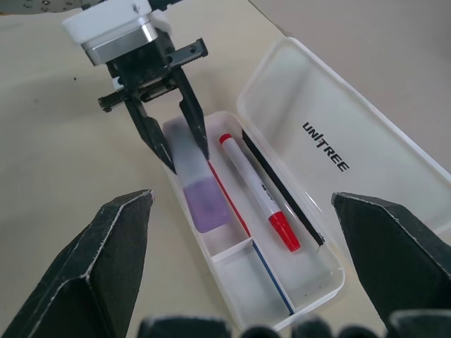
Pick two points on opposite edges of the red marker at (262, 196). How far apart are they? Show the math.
Real span ~ 12.4 cm
Opposite edges: (222, 135), (297, 249)
Apparent span = sqrt((297 - 222)**2 + (249 - 135)**2) = 136 px
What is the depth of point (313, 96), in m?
0.223
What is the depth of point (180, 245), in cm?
22.7
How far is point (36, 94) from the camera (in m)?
0.332
